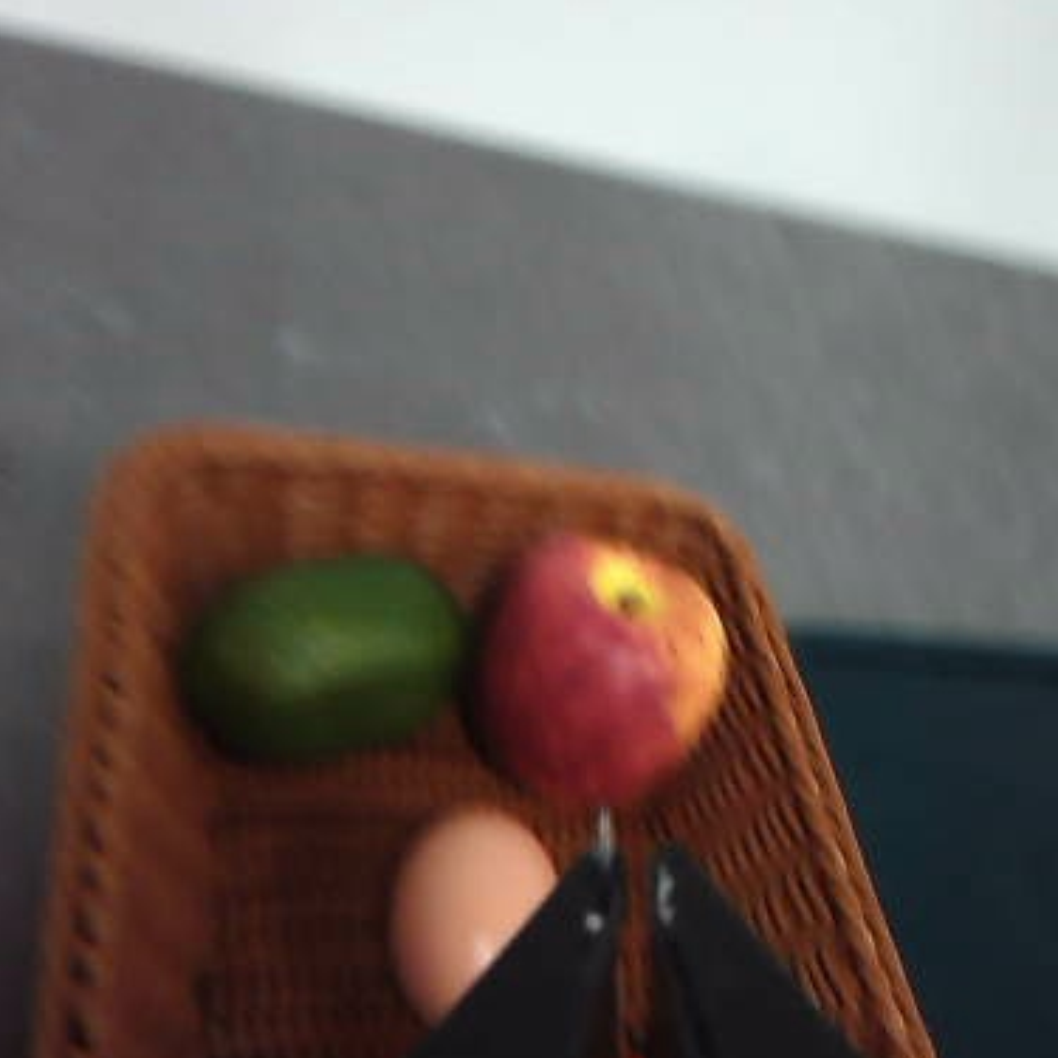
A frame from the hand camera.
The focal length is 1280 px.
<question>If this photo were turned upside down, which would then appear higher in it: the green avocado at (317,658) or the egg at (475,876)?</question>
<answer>the egg</answer>
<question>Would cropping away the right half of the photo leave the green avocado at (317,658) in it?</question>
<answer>yes</answer>
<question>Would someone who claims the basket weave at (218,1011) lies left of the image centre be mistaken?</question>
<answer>no</answer>
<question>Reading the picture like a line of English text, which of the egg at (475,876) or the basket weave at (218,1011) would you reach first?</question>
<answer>the basket weave</answer>
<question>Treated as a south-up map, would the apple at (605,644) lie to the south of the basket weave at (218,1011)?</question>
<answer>yes</answer>
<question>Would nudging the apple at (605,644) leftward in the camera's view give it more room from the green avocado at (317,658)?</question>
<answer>no</answer>
